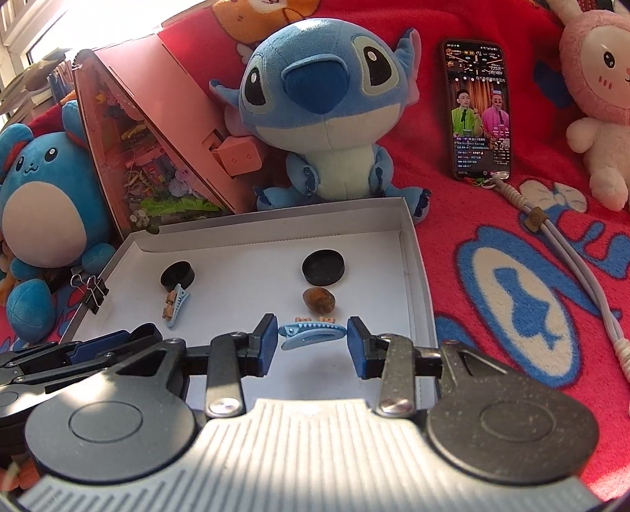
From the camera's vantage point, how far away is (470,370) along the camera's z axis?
71mm

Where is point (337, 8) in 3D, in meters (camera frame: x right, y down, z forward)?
(0.029, -0.264, 0.239)

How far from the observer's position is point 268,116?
21.3 cm

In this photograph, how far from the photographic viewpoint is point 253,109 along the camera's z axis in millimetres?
217

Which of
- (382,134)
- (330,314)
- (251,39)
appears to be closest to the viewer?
(330,314)

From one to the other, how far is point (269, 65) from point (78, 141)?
25.3 cm

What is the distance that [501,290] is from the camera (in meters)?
0.181

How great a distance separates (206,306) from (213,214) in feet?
0.318

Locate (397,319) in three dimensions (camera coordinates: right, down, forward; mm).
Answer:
(58, 46, 188)

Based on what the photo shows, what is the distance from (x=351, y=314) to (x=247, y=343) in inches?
4.50

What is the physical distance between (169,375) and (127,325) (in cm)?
21.9

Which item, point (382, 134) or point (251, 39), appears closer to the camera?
point (382, 134)

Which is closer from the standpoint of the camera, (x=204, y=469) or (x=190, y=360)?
(x=204, y=469)

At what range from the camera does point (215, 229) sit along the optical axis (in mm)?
275

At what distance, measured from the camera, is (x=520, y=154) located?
0.266 m

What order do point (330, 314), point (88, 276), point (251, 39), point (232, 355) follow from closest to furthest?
point (232, 355) < point (330, 314) < point (251, 39) < point (88, 276)

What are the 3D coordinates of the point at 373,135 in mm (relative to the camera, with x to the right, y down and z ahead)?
(51, -95, 226)

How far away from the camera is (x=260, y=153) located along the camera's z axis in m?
0.265

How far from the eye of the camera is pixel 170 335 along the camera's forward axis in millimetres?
216

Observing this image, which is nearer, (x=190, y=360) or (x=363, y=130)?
(x=190, y=360)

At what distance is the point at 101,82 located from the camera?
0.184 m

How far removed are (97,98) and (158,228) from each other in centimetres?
15.9

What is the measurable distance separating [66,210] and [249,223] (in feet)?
0.748
